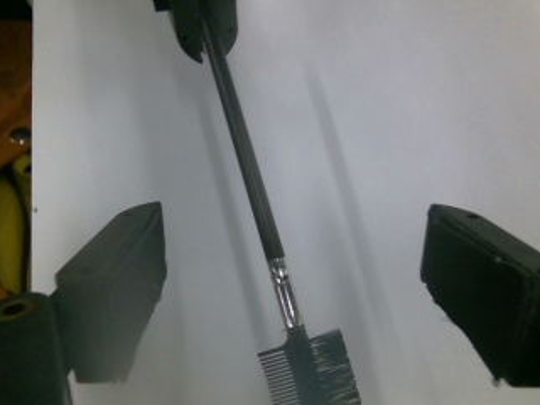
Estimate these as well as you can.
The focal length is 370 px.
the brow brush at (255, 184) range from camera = 0.11 m
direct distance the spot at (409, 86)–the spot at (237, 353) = 0.15 m
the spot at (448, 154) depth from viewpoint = 0.18 m
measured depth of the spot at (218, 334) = 0.17 m
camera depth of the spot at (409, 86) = 0.19 m
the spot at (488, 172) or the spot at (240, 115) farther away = The spot at (488, 172)
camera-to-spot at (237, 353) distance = 0.16 m
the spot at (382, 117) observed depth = 0.18 m
